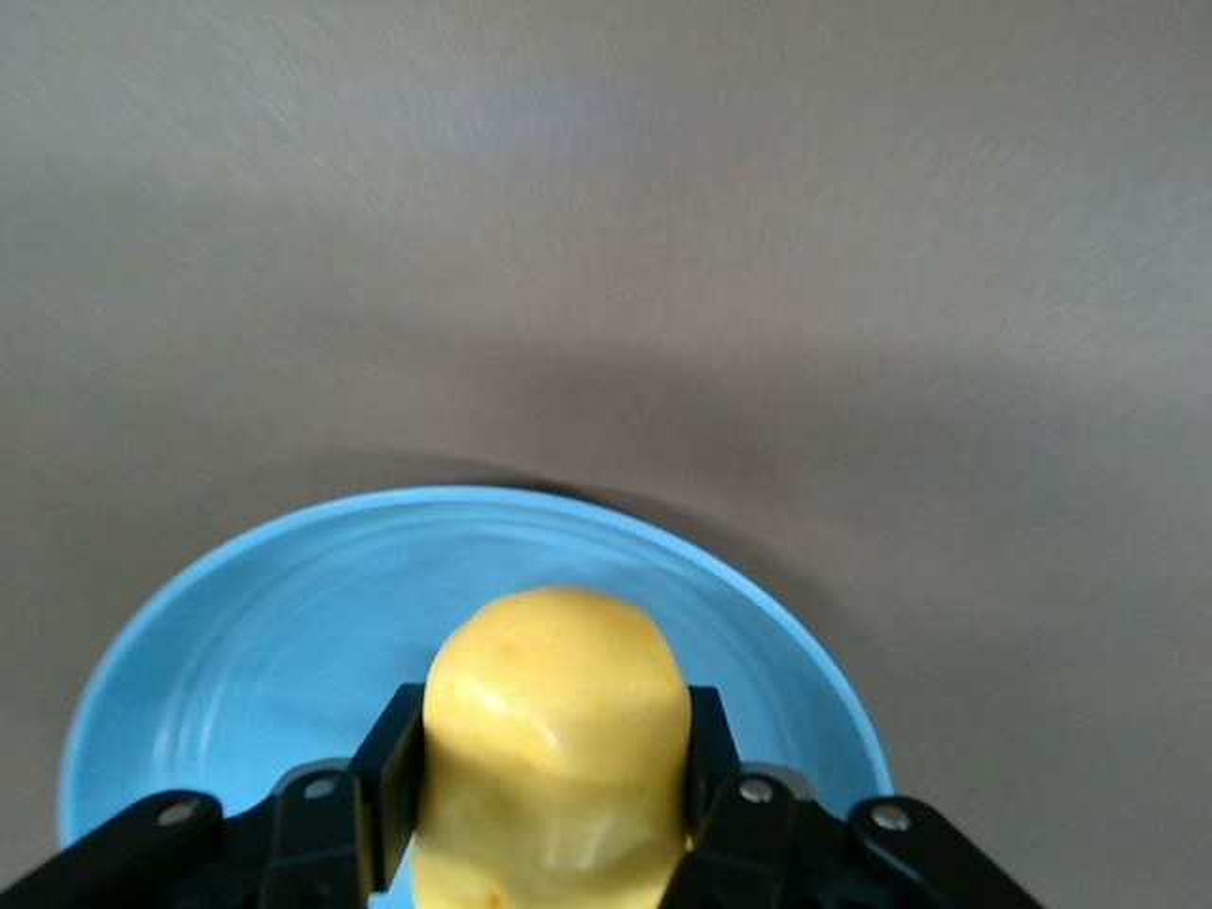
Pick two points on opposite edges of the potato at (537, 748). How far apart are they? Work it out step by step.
True size: about 4.9 cm
Endpoints: (427, 748), (688, 748)
Size in pixels = 688 - 427 = 261 px
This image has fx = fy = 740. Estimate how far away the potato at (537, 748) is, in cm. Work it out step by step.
Depth = focal length * true size / size in pixels = 740 * 4.9 / 261 = 13.9 cm
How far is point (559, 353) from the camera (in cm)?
16.5
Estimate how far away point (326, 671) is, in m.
0.179
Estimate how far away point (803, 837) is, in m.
0.108
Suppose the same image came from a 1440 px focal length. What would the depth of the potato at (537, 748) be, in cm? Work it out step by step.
Depth = focal length * true size / size in pixels = 1440 * 4.9 / 261 = 27.0 cm
